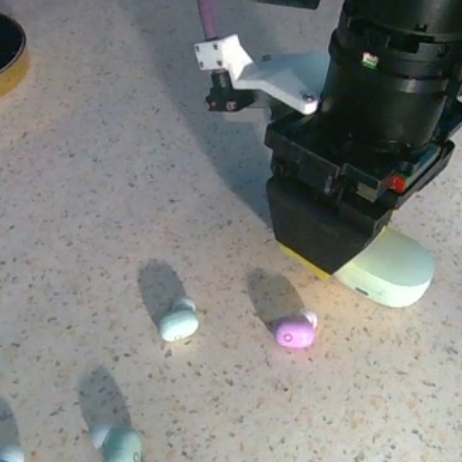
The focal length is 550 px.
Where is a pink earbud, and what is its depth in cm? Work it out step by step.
Location: (295, 330)
Edges: (273, 330), (316, 330)
Apparent size = 316 − 273 = 43 px
Real size ≈ 2.2 cm
Distance = focal length × real size / apparent size = 550 × 2.2 / 43 = 28.1 cm
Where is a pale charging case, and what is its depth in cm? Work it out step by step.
Location: (386, 272)
Edges: (368, 297), (411, 238)
Apparent size = √((411 − 368)² + (297 − 238)²) = 73 px
Real size ≈ 4.1 cm
Distance = focal length × real size / apparent size = 550 × 4.1 / 73 = 30.9 cm
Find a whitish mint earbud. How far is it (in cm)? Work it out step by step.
Location: (178, 324)
Edges: (163, 339), (194, 307)
Apparent size = √((194 − 163)² + (339 − 307)²) = 45 px
Real size ≈ 2.3 cm
Distance = focal length × real size / apparent size = 550 × 2.3 / 45 = 28.1 cm
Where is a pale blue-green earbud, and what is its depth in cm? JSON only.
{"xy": [121, 454], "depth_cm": 22.9}
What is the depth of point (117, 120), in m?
0.424
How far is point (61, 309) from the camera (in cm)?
29.6
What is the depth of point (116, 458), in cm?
22.8
